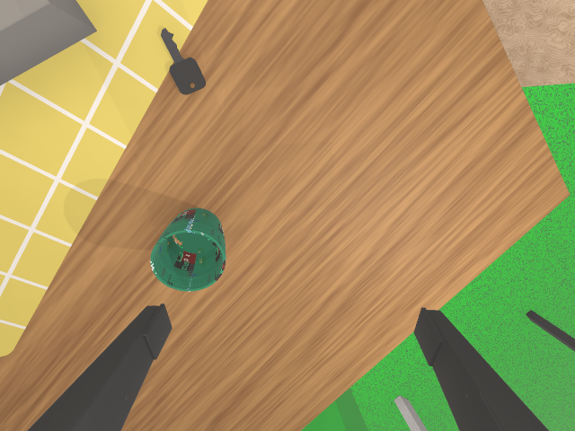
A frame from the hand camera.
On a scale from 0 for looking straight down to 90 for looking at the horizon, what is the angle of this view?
25 degrees
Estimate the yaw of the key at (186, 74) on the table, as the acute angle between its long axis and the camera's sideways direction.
68 degrees
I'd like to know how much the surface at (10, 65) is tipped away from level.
90 degrees
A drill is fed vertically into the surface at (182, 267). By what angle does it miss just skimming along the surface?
4 degrees
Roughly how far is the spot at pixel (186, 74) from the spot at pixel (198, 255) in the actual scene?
16cm
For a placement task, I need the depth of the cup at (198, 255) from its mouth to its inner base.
5cm
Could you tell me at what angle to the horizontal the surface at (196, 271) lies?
87 degrees
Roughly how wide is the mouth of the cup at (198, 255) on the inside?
5cm
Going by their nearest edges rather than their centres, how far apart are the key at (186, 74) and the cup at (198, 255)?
10cm
